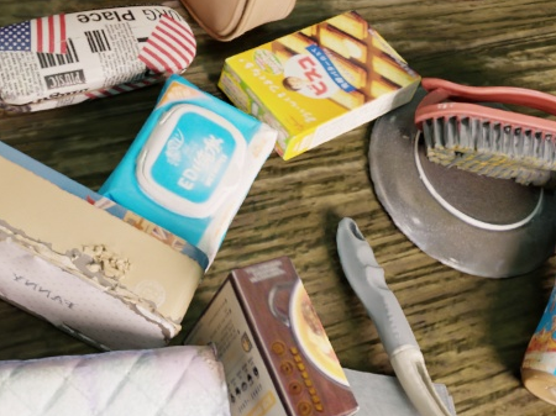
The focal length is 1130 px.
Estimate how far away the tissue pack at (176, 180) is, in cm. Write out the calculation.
Edge pixels: (231, 105), (156, 224)
True span ≈ 9.7 cm
Span in the image = √((231 − 156)² + (224 − 105)²) = 141 px
Depth = focal length × true span / span in the image = 1130 × 9.7 / 141 = 77.7 cm
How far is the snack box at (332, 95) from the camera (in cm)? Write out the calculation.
Edge pixels: (238, 108), (385, 39)
True span ≈ 12.6 cm
Span in the image = √((385 − 238)² + (108 − 39)²) = 162 px
Depth = focal length × true span / span in the image = 1130 × 12.6 / 162 = 87.9 cm
